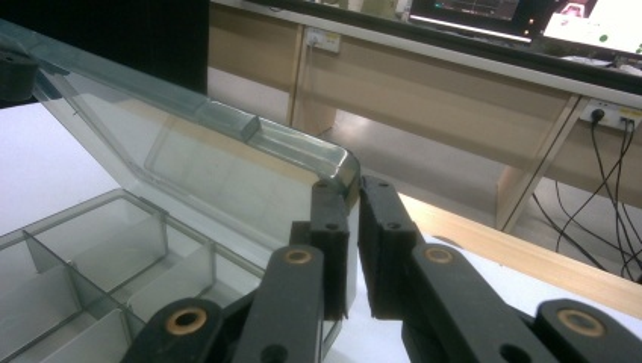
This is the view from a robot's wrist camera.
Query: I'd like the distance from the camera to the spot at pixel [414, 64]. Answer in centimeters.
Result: I'd say 144.2 cm.
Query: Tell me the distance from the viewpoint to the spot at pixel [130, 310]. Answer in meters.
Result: It's about 0.166 m away.
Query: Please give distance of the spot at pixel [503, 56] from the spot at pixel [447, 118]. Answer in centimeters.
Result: About 48.6 cm apart.
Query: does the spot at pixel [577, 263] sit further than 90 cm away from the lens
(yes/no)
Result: No
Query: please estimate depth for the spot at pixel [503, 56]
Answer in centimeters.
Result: Depth: 101.3 cm.
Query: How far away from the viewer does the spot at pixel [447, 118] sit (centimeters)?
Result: Roughly 148.8 cm from the viewpoint.
